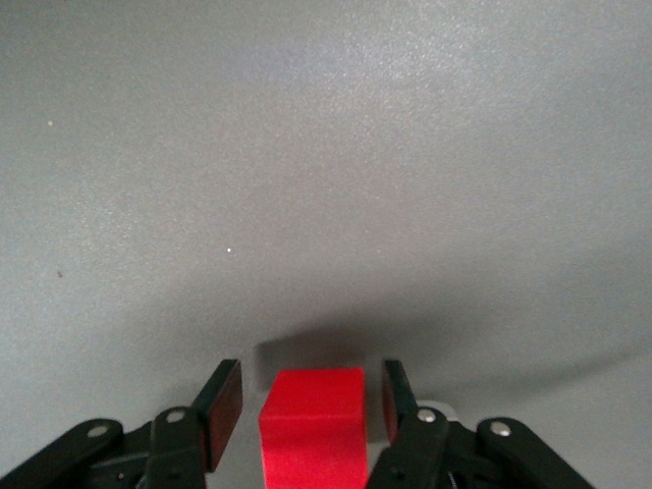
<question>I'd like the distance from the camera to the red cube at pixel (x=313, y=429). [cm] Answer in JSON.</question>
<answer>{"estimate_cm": 12.0}</answer>
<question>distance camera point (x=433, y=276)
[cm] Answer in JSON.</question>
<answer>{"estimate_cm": 15.4}</answer>
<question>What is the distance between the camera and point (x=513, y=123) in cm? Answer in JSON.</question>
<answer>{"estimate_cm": 14.6}</answer>
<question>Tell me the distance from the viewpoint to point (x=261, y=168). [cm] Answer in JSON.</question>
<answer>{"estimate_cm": 15.5}</answer>
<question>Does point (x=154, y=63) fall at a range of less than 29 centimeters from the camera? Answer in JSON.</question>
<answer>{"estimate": true}</answer>
